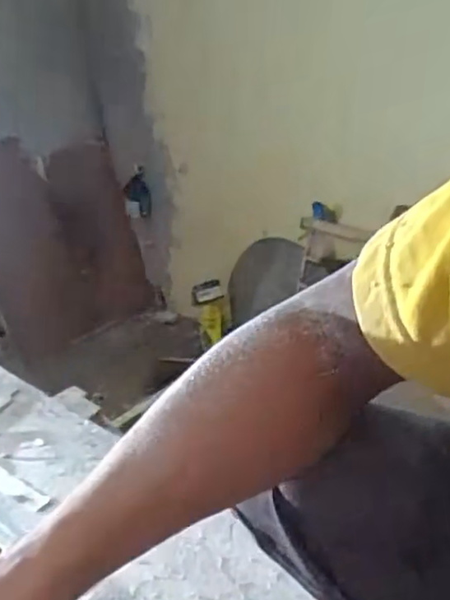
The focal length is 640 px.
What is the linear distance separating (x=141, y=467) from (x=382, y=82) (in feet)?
1.524

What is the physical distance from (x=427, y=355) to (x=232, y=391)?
4.09 inches

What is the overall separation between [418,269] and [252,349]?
0.318ft

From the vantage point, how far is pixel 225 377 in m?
0.347

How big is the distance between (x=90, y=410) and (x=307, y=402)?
1015 millimetres

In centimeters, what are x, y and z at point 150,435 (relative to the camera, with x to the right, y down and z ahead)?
(-4.0, 7.3, 33.6)

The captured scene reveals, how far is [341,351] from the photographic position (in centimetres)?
34.9

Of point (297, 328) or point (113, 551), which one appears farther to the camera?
point (297, 328)

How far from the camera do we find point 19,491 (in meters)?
1.037

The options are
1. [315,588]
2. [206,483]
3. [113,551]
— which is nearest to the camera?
[113,551]

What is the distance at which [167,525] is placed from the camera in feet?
1.076

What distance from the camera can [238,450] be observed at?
1.138 feet

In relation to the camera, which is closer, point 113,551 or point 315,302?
point 113,551

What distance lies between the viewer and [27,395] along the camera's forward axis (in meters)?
1.319

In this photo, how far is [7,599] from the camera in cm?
28.0

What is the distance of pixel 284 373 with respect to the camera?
350mm

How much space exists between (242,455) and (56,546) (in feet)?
0.361

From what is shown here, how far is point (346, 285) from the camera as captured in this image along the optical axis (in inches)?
13.75

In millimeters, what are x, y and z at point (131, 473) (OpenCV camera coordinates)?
(-49, 90, 322)

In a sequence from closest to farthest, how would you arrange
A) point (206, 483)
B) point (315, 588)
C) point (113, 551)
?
point (113, 551) < point (206, 483) < point (315, 588)

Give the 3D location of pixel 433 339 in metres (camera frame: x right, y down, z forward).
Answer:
(0.100, 0.020, 0.307)

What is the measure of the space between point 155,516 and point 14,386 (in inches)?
44.14

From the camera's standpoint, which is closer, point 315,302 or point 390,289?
point 390,289
